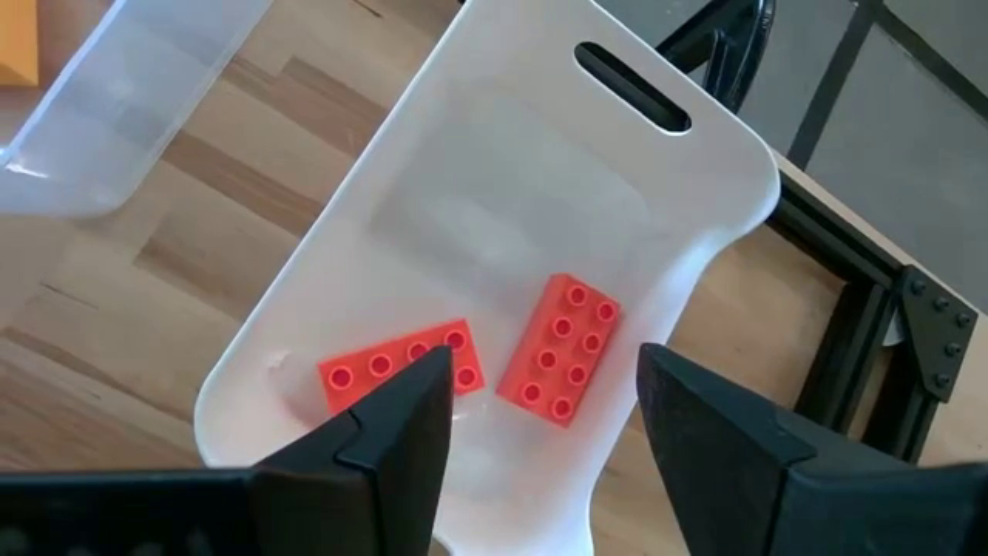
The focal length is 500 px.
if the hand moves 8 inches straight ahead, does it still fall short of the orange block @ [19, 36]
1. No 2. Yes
1. No
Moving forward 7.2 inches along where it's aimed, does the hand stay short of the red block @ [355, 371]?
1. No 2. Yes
1. No
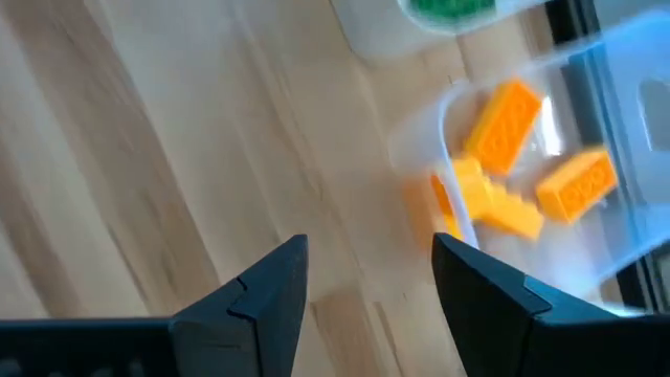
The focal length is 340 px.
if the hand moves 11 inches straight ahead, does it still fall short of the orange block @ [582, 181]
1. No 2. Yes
1. No
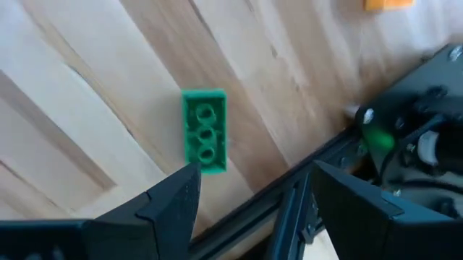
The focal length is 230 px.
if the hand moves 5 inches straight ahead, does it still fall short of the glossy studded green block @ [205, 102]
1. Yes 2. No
2. No
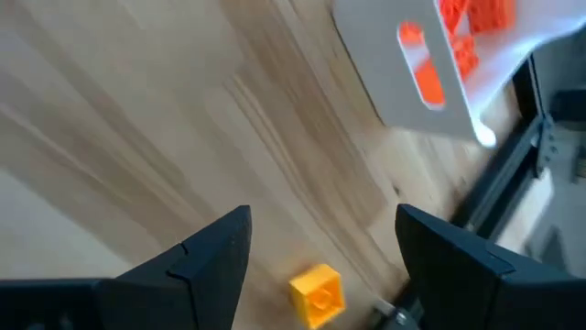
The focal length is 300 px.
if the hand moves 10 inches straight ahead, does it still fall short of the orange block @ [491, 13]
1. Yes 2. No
2. No
